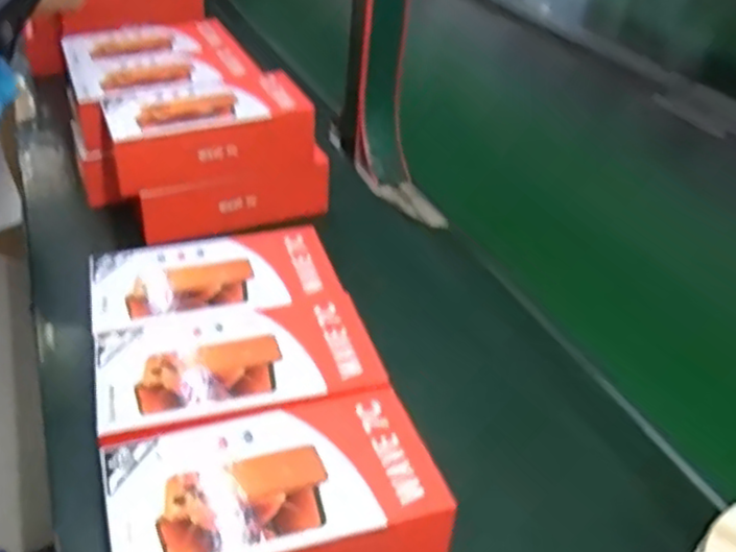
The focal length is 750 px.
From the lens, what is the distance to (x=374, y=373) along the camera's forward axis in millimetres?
481

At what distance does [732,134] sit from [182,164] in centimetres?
69.4

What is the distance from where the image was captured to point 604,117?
7.915 ft

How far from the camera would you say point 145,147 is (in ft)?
2.040

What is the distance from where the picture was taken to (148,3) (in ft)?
2.941

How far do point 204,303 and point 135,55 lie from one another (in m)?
0.359

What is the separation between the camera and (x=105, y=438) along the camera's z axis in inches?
16.74

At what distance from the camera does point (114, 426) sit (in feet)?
1.419

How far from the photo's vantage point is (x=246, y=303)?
1.744ft

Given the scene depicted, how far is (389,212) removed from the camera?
0.798 metres

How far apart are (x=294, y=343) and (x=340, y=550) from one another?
14.3cm

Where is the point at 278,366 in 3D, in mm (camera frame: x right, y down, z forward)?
(-61, 58, 479)

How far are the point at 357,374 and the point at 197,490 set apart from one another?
126mm

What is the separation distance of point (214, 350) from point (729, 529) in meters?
0.304

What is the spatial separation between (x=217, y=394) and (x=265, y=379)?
3.2cm

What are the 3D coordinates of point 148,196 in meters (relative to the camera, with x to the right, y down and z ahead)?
(-0.198, -0.071, 0.645)

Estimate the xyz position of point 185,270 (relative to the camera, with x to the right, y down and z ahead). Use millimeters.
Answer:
(-142, -4, 555)

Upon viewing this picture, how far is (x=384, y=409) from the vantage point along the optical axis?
0.463 metres

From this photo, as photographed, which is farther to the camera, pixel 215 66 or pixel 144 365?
pixel 215 66
